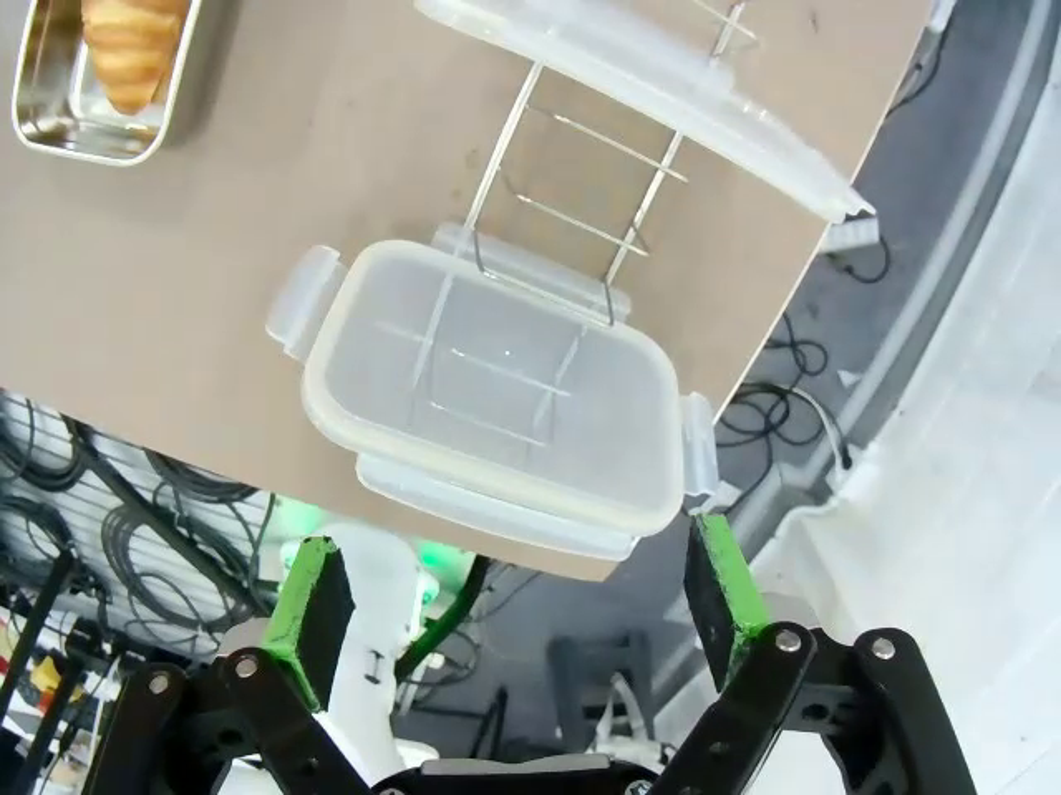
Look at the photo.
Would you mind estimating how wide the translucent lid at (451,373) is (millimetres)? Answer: approx. 183 millimetres
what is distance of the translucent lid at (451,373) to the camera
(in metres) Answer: approx. 0.271 metres
